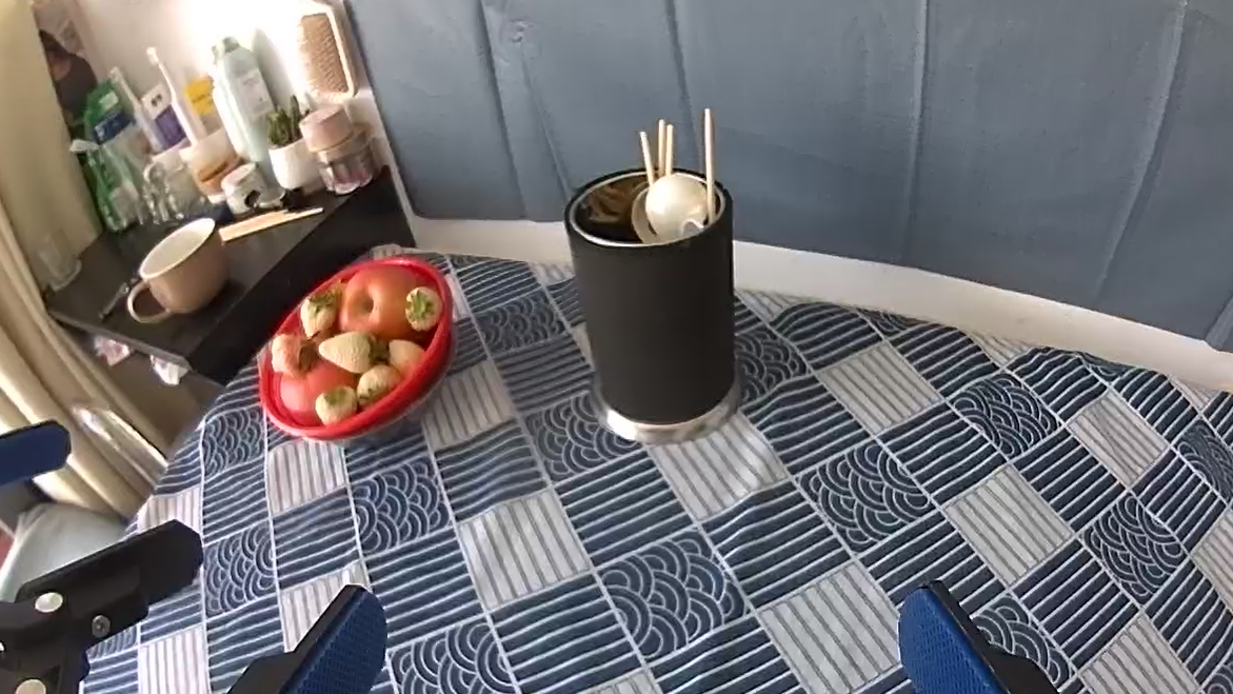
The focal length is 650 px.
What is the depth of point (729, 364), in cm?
46.6
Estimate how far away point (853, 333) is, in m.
0.523
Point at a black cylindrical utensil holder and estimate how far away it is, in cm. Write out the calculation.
Position in the image: (656, 300)
Edges: (582, 308), (731, 303)
Size in pixels = √((731 − 582)² + (308 − 303)²) = 149 px
Actual size ≈ 9.8 cm
Distance from the camera = focal length × actual size ÷ size in pixels = 650 × 9.8 ÷ 149 = 42.8 cm
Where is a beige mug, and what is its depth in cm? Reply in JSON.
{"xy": [182, 272], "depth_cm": 53.3}
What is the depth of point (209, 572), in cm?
42.7
